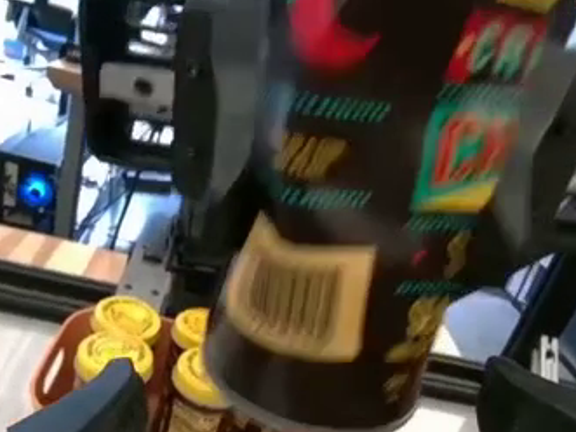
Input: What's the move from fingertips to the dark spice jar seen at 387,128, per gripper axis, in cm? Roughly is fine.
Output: 1 right / 5 up / 0 back
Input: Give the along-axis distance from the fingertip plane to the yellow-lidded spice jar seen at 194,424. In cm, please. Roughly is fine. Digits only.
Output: 23
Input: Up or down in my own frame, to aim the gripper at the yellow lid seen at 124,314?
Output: down
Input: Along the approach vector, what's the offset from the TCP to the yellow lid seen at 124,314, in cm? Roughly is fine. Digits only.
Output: 29
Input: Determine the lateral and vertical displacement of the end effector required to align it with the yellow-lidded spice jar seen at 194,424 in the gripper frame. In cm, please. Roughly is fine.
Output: 5 left / 16 down
